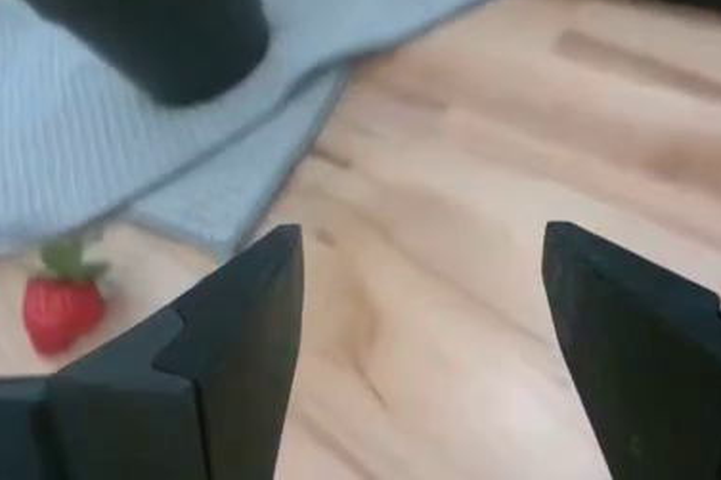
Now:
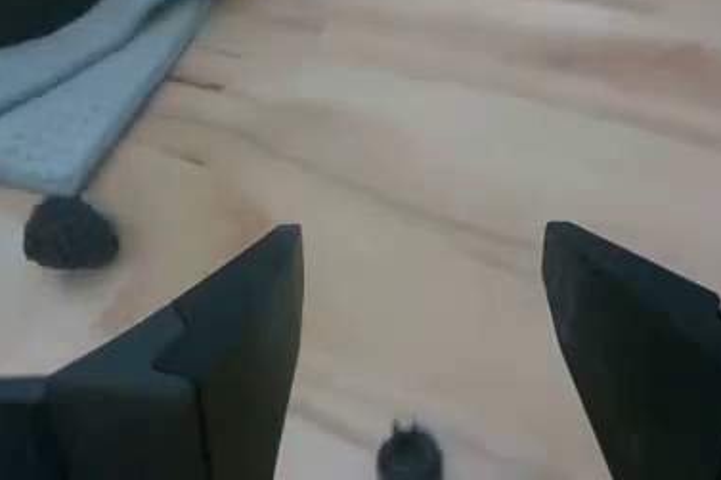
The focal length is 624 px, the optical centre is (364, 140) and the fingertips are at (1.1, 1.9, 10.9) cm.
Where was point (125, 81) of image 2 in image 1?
[274, 151]
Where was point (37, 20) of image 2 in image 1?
[210, 79]
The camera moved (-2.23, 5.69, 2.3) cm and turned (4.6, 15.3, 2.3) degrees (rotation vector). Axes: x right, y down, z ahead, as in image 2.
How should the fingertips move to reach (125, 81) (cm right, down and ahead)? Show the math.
Same point in image 1: (274, 151)
Lens distortion: small
With the camera's turn undone = (274, 151) rotated by (-4.6, -15.3, -2.3) degrees = (93, 212)
Disparity in y = 212 − 81 = 131 px
Pixels from centre = 212 − 140 = 72 px
Depth = (focal length × move down − pixels from centre × move ahead) / disparity = (624 × 5.69 − 72 × 2.3) / 131 = (3550.56 − 165.6) / 131 = 3384.96 / 131 = 25.8 cm
Right of the camera = (x − centre x) × depth / focal length = (125 − 364) × 25.8 / 624 = -9.9 cm
Down from the camera = (y − centre y) × depth / focal length = (81 − 140) × 25.8 / 624 = -2.4 cm
Offset = (right, down, depth) − fingertips = (-9.9, -2.4, 25.8) − (1.1, 1.9, 10.9) = (-11.0, -4.3, 14.9) cm
Would closing now pinch that exact spot? no
